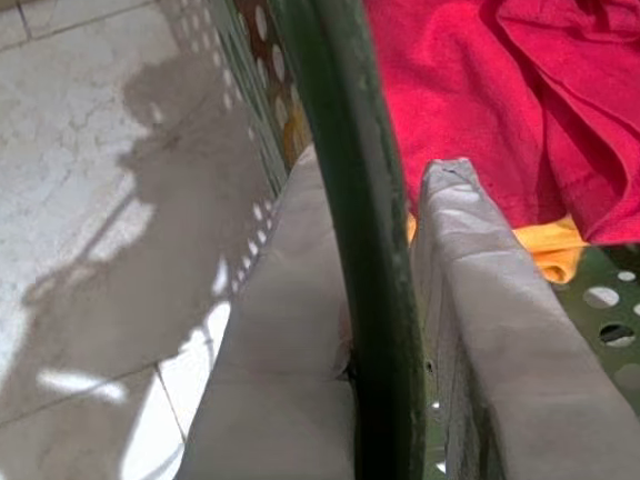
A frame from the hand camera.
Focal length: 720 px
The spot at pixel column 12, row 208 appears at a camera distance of 71.5 cm.
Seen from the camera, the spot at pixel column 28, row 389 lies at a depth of 71.5 cm.
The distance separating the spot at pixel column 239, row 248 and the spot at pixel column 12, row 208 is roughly 22.7 cm.
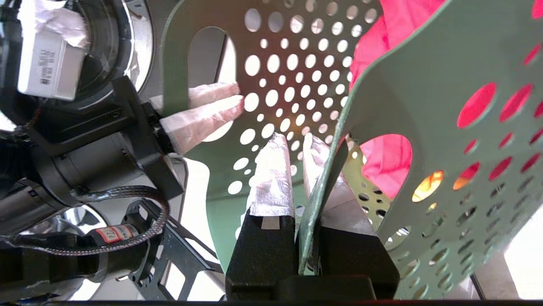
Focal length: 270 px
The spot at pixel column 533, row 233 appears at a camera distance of 57.7 cm.
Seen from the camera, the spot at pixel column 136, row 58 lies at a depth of 95.6 cm.
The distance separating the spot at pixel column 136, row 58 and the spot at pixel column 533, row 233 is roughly 121.1 cm.
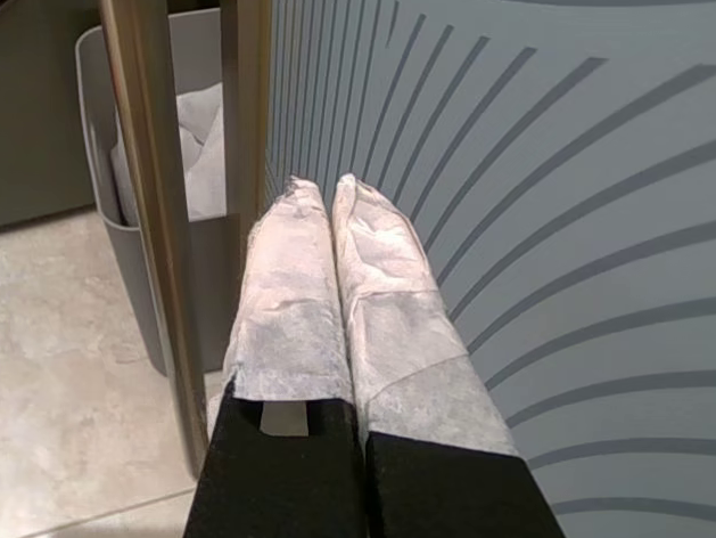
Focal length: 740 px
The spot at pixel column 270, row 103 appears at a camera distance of 38.8 cm.
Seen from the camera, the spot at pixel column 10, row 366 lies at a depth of 80.1 cm.
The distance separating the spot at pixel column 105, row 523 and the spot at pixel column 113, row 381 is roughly 15.8 cm.
